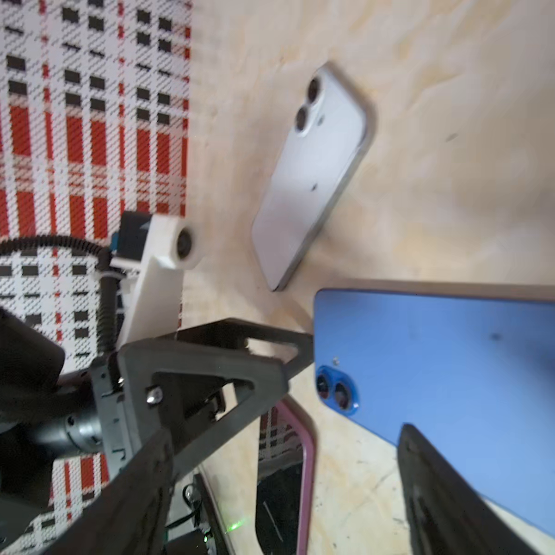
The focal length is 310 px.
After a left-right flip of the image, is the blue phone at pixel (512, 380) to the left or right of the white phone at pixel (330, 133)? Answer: left
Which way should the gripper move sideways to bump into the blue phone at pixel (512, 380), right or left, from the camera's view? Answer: right
